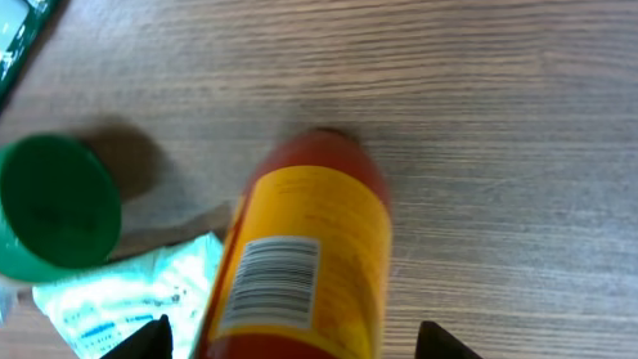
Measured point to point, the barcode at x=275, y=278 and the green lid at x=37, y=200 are 12 centimeters apart.
